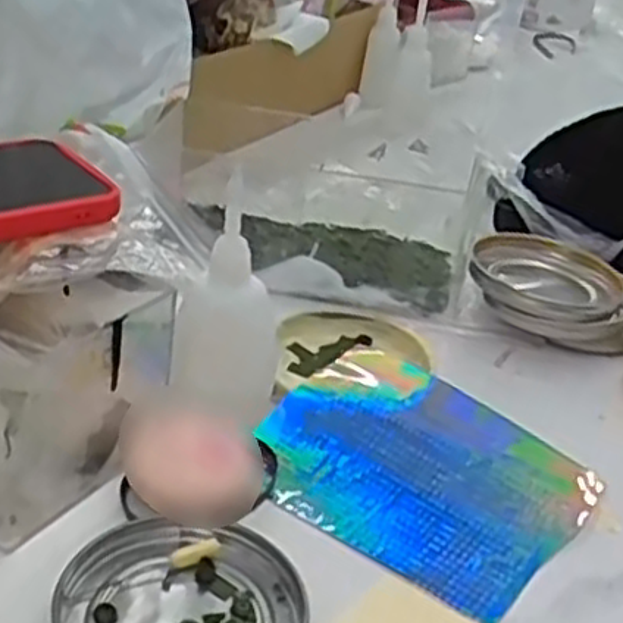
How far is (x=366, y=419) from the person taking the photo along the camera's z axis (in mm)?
407

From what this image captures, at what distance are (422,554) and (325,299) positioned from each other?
0.185 meters

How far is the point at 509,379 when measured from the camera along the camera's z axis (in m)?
0.466

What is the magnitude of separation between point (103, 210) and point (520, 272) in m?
0.239

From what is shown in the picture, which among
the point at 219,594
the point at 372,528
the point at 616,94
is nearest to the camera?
the point at 219,594

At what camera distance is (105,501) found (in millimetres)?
356

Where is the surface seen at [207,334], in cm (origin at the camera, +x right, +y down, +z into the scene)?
(-4.2, 0.9, 38.7)

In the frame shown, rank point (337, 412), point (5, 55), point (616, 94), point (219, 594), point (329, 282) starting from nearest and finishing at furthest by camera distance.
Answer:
point (219, 594) < point (337, 412) < point (5, 55) < point (329, 282) < point (616, 94)

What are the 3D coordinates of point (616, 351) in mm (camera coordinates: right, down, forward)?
(152, 20, 491)

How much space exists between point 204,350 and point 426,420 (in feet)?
0.326

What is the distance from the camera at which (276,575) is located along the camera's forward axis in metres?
0.336

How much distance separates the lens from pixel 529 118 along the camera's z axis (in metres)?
1.009

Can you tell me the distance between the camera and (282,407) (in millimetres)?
415

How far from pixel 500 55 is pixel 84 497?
789 millimetres

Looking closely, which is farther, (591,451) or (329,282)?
(329,282)

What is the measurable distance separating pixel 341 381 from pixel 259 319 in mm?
55

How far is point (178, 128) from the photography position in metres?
0.555

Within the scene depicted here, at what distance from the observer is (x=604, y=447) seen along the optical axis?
42.6 centimetres

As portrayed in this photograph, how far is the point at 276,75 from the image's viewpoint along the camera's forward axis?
675 millimetres

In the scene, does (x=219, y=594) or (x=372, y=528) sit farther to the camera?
(x=372, y=528)

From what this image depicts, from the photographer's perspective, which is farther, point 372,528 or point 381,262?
point 381,262

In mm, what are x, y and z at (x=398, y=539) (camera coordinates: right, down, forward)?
(32, 84, 360)

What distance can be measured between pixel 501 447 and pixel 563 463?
0.99 inches
